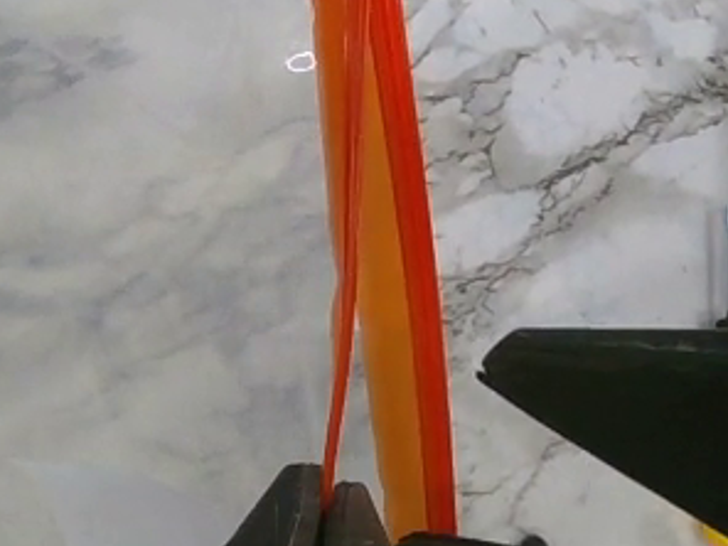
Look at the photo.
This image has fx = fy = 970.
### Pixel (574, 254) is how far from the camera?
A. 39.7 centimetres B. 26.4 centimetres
A

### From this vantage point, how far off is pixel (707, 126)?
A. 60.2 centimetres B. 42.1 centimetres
B

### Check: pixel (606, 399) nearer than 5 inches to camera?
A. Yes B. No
B

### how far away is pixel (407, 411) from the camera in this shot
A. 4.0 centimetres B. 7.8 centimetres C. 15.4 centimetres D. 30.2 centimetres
C

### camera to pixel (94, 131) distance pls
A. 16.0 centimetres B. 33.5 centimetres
B

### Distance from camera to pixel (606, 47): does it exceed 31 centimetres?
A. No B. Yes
B

